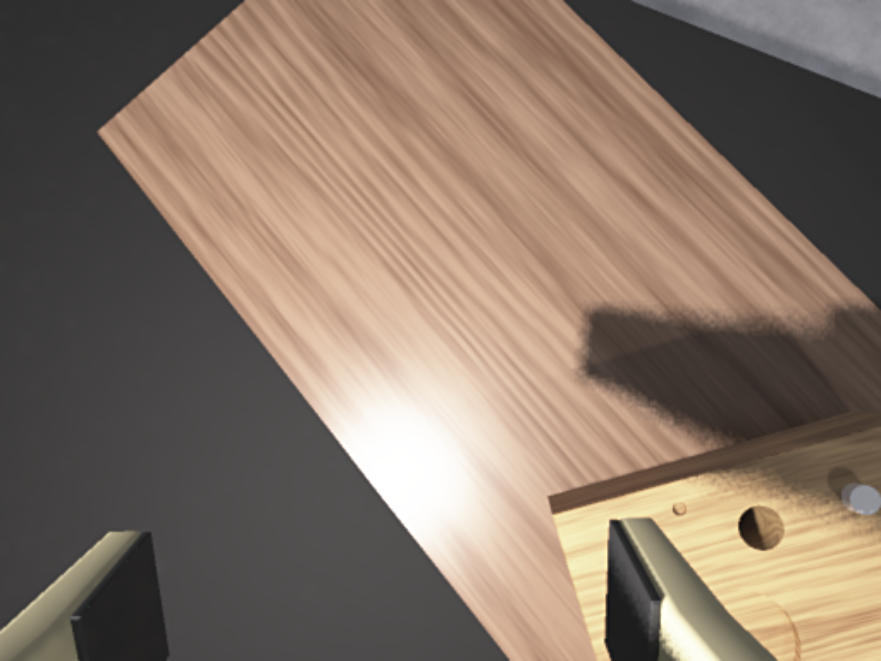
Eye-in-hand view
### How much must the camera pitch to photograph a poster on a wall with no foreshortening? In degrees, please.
80

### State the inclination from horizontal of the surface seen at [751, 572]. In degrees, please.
0

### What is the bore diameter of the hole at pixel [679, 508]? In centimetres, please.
0.6

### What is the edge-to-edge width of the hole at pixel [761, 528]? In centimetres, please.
1.8

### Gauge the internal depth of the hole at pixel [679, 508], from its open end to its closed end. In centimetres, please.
0.3

